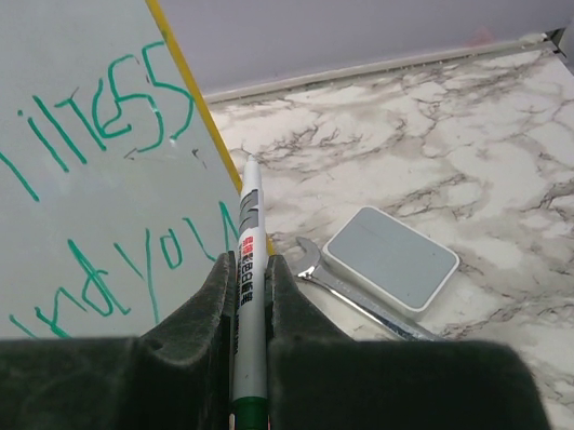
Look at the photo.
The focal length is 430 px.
farther of the spot at pixel (267,148) and the spot at pixel (369,249): spot at pixel (267,148)
sensor-to-spot at pixel (174,168) distance (cm): 26.6
measured depth of the spot at pixel (406,190) (cm): 44.6
which nearer the spot at pixel (171,40) or the spot at pixel (505,136): spot at pixel (171,40)
distance from the spot at pixel (287,147) to the spot at pixel (406,190) (cm): 15.1
